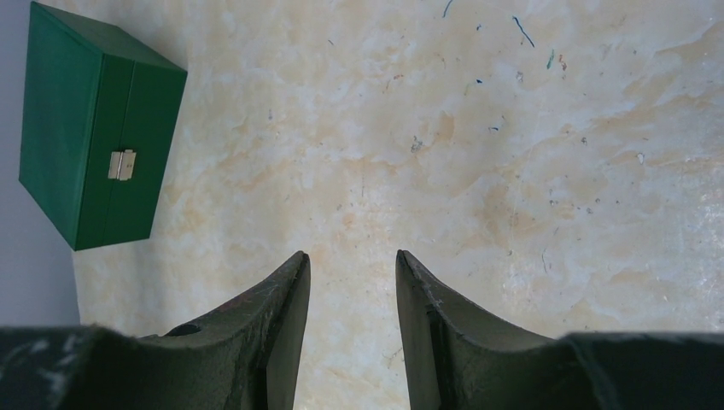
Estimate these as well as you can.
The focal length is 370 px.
**Question:** how far past pixel [84, 358] is pixel [647, 254], depth-wise
Tell me briefly.
**Answer:** 179 millimetres, approximately.

**Question:** Which is farther away in this picture, pixel [26, 386] or pixel [143, 73]? Tell me briefly.
**Answer:** Pixel [143, 73] is the farther one.

**Question:** in the picture how much farther away pixel [336, 55] is than pixel [569, 172]
Tell me briefly.
**Answer:** 81 millimetres more distance.

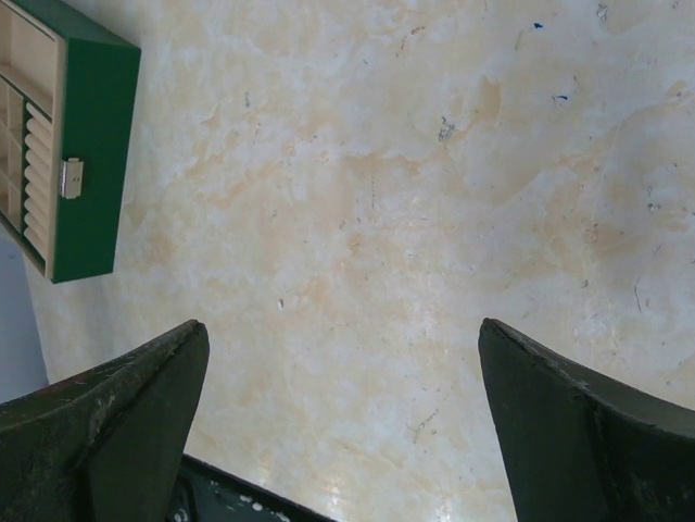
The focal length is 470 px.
**Question:** Which is farther away in this picture, pixel [438, 409] or pixel [540, 446]? Tell me briefly.
**Answer:** Pixel [438, 409] is the farther one.

**Question:** in the picture how much farther away pixel [146, 173] is than pixel [219, 138]
Tell me briefly.
**Answer:** 71 millimetres more distance.

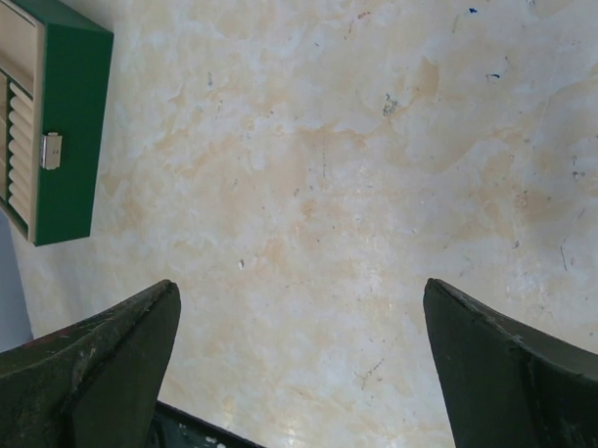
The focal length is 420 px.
**Question:** Which is farther away in this picture, pixel [424, 116] or pixel [115, 354]? Tell me briefly.
**Answer:** Pixel [424, 116] is the farther one.

**Question:** in the picture how much farther away pixel [85, 37] is than pixel [317, 387]
Tell me briefly.
**Answer:** 68 millimetres more distance.

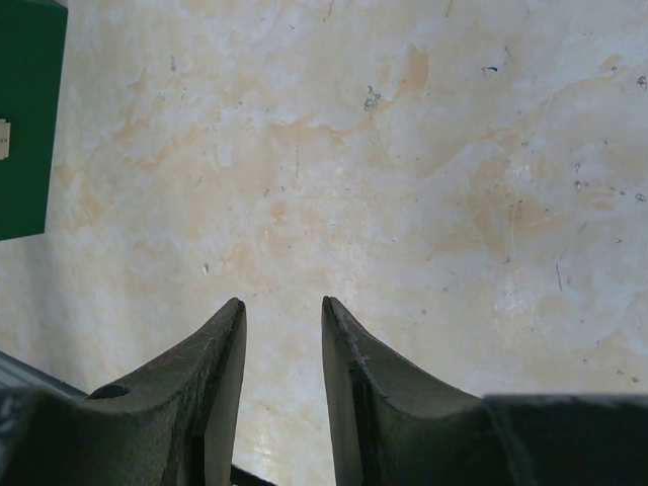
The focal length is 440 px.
**Question:** Which is farther away in this picture, pixel [593, 119] or pixel [523, 315]? Tell me briefly.
**Answer:** Pixel [523, 315] is the farther one.

**Question:** in the picture how much farther away pixel [543, 56] is than pixel [173, 383]
Tell me briefly.
**Answer:** 107 millimetres more distance.

